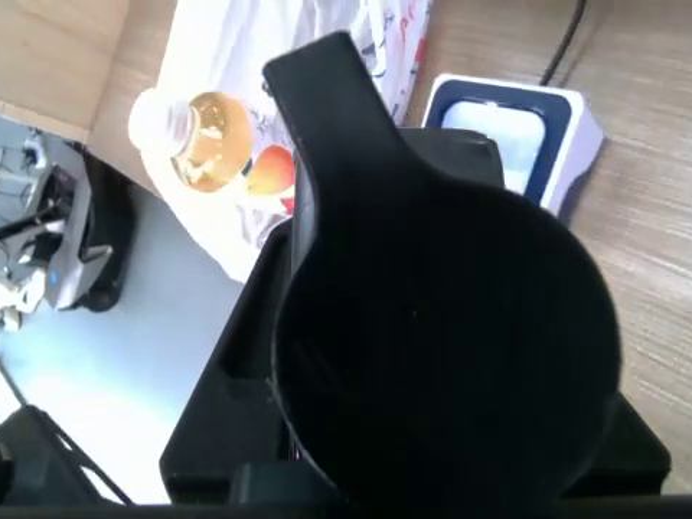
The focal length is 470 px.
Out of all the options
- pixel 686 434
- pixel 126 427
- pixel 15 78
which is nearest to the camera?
pixel 686 434

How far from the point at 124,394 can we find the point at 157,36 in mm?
1494

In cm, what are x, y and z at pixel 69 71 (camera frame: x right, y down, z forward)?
(-38.6, -26.3, 64.4)

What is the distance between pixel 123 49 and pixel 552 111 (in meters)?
0.646

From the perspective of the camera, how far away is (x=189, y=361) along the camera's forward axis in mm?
1591

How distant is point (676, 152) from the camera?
0.287m

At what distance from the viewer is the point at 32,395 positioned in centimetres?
216.3

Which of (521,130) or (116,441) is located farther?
(116,441)

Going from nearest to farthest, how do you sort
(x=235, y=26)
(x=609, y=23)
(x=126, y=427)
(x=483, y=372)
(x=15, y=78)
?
(x=483, y=372) < (x=609, y=23) < (x=235, y=26) < (x=15, y=78) < (x=126, y=427)

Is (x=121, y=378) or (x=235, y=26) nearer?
(x=235, y=26)

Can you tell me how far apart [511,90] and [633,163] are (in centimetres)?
9.4

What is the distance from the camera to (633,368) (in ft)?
0.923

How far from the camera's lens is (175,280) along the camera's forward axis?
1.699 meters

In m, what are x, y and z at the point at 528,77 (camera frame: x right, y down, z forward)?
(0.133, -0.133, 0.345)

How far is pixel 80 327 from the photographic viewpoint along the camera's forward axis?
2010 millimetres

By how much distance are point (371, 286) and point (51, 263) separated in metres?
2.074

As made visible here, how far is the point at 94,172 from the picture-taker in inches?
68.41

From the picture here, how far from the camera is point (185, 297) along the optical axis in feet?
5.426

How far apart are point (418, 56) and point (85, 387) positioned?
2033 millimetres

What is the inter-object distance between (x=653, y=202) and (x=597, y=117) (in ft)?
0.225

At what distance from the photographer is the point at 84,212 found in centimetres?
168.5

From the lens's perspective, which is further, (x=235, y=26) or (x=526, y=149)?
(x=235, y=26)

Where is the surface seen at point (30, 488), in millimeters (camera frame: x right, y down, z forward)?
(-327, 237, 476)
